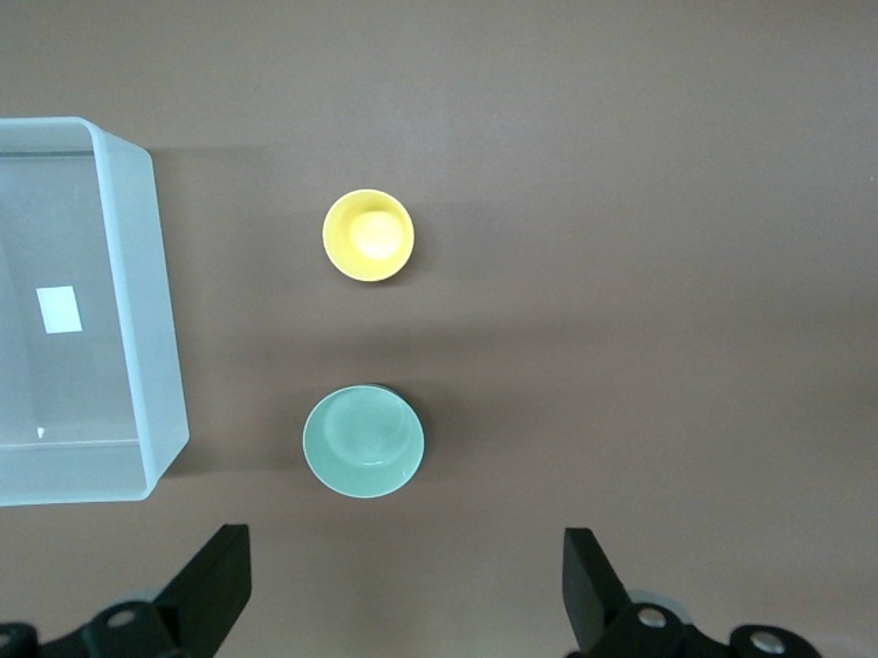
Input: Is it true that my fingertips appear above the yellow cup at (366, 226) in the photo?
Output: No.
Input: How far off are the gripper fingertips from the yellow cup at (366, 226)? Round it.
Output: 40 cm from the fingertips.
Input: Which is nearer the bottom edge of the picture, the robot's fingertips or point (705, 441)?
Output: The robot's fingertips are closer to the bottom edge than point (705, 441).
